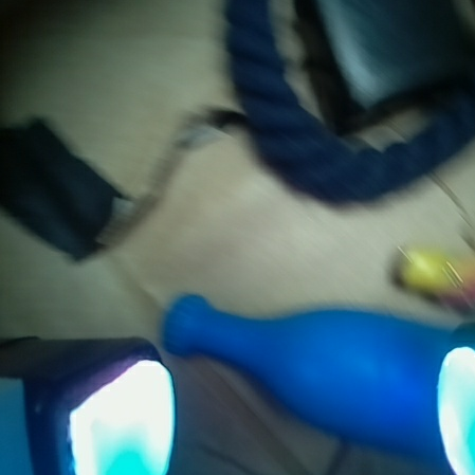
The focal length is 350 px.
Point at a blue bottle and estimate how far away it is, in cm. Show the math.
Position in the image: (354, 372)
Edges: (299, 416), (324, 310)
Apparent span = √((324 − 299)² + (416 − 310)²) = 109 px
Actual span ≈ 2.4 cm
Distance from the camera = focal length × actual span ÷ apparent span = 350 × 2.4 ÷ 109 = 7.7 cm
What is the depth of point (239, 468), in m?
0.09
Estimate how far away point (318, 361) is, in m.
0.07
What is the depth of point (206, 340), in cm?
8.6
